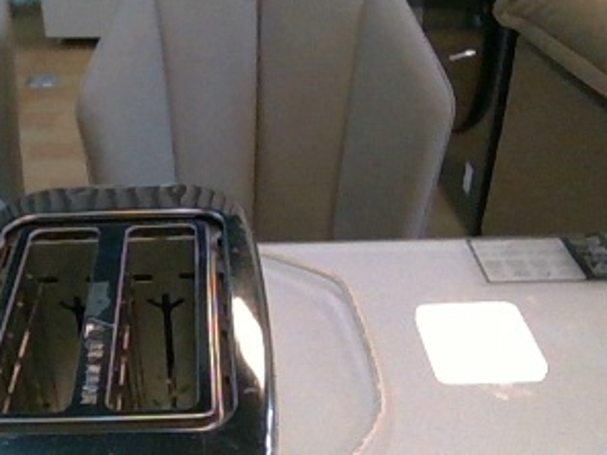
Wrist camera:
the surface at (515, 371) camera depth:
65.8 cm
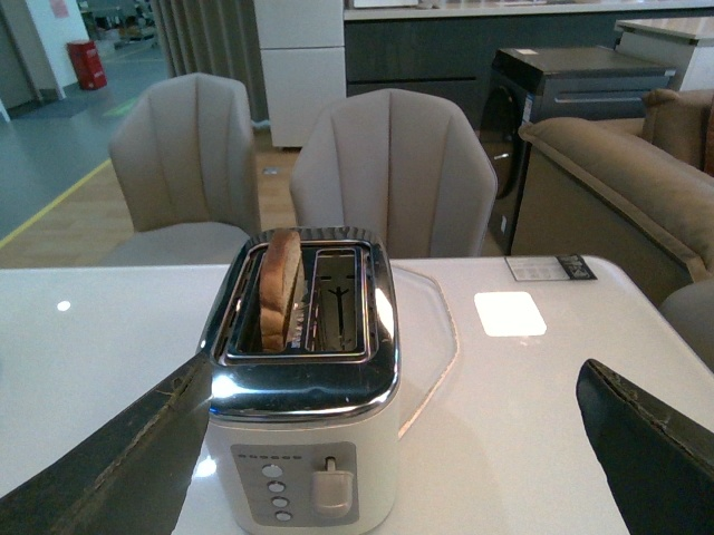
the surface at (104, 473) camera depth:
6.5 cm
